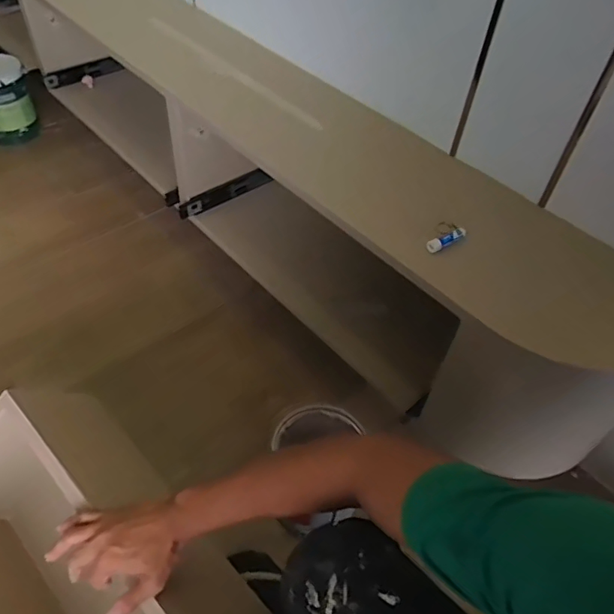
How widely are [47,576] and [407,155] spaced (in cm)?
93.4

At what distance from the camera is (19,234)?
4.921 ft

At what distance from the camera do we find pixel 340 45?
114.7 cm

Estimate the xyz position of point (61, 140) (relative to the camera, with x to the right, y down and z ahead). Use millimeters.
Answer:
(-784, -530, 1688)

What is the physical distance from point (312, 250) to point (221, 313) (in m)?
0.321

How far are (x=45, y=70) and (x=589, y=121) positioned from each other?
1.414 meters

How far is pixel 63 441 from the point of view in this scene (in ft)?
2.495

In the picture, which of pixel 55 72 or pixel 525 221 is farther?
pixel 55 72

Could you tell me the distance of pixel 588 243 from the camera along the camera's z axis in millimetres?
842

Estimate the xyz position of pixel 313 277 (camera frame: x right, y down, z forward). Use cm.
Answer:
(1.3, -6.1, 108.6)

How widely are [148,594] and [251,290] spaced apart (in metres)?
0.765

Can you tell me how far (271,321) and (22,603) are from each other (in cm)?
68.0

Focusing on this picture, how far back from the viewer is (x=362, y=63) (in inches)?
44.06

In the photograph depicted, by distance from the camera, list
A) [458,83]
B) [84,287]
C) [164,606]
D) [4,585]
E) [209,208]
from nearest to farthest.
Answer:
[164,606] → [4,585] → [458,83] → [209,208] → [84,287]

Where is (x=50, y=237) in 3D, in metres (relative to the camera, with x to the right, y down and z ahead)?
(-0.726, -0.197, 1.498)

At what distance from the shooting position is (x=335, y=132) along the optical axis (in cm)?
103.2

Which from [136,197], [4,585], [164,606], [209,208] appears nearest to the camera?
[164,606]

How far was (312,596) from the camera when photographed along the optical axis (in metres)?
0.442

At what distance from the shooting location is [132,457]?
0.833 metres

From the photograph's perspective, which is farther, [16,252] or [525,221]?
[16,252]

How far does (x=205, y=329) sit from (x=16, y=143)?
0.971 m

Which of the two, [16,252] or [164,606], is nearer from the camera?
[164,606]

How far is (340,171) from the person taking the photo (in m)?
0.975
